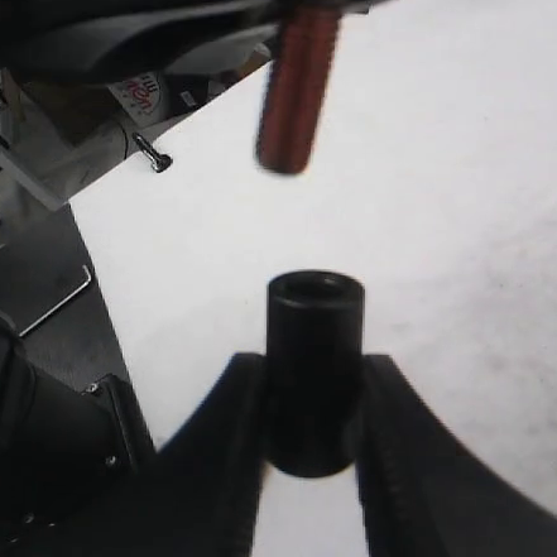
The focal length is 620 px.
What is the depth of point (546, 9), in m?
0.589
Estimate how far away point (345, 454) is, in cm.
11.2
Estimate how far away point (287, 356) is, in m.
0.107
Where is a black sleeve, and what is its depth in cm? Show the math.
Position in the image: (315, 369)
Edges: (312, 478), (316, 271)
Size in the image = sqrt((316 - 312)^2 + (478 - 271)^2) = 207 px
Physical size ≈ 3.7 cm
Depth = focal length * physical size / size in the image = 620 * 3.7 / 207 = 11.1 cm
